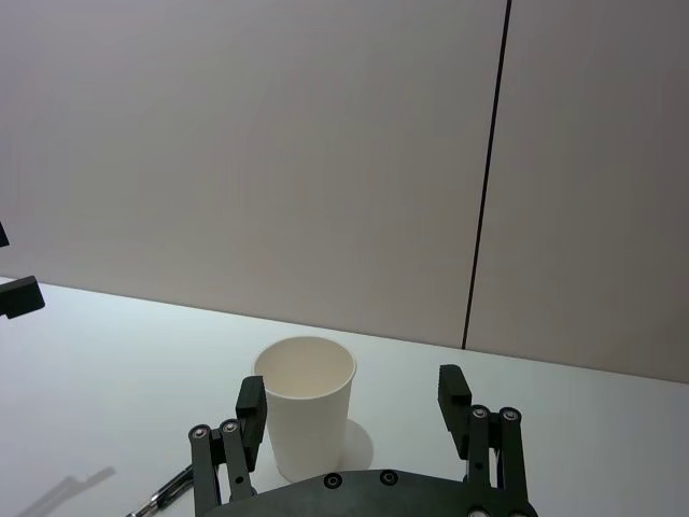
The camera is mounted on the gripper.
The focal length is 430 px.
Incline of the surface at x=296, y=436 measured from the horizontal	85°
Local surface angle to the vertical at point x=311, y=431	6°
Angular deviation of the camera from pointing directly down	63°
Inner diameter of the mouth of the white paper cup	3.0 in
